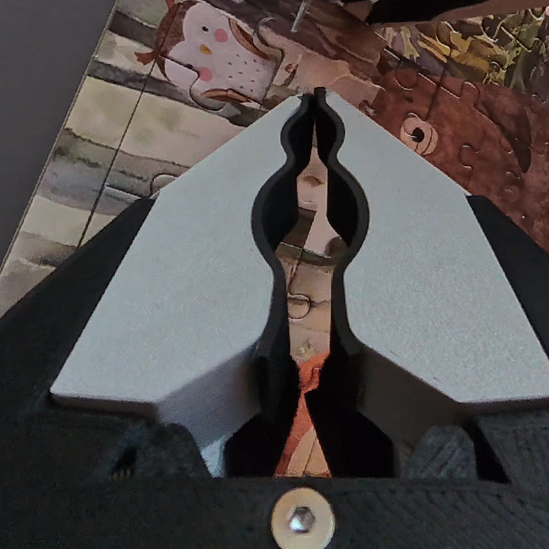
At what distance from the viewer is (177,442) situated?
0.220ft

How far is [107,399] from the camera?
72 millimetres

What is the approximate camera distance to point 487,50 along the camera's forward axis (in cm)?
18.2

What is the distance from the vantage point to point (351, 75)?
0.156m

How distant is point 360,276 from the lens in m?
0.082

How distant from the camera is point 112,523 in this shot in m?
0.059

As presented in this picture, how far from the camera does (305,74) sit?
0.147 meters

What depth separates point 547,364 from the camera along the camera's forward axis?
0.070 m

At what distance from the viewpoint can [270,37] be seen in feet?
0.452
